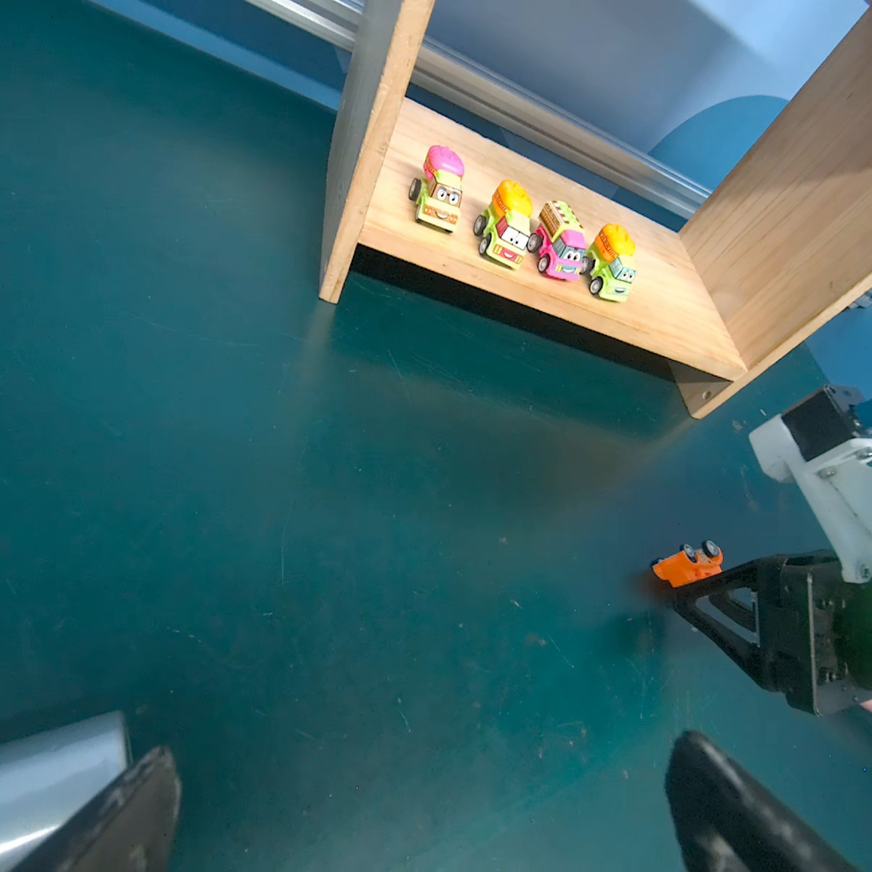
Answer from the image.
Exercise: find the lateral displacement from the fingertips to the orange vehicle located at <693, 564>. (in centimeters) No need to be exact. 19 to the right
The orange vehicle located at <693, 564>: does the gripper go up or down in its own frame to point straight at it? down
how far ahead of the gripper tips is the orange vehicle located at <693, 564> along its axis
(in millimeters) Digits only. 209
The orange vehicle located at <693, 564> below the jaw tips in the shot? no
